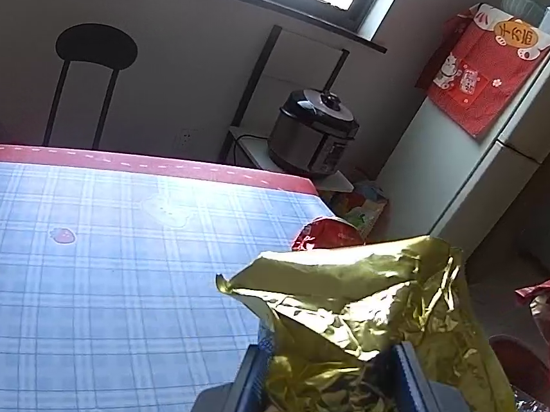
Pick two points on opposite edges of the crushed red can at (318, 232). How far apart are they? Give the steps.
True size ≈ 8.1 cm
Edges: (297, 234), (358, 230)
Size in pixels = √((358 − 297)² + (234 − 230)²) = 61 px
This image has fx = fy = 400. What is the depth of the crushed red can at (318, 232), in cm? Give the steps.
Distance from the camera = focal length × true size ÷ size in pixels = 400 × 8.1 ÷ 61 = 53.1 cm
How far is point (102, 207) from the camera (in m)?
0.410
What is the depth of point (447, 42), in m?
1.541
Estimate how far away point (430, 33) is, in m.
1.579
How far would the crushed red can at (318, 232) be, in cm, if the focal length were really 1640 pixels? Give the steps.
Distance from the camera = focal length × true size ÷ size in pixels = 1640 × 8.1 ÷ 61 = 217.8 cm
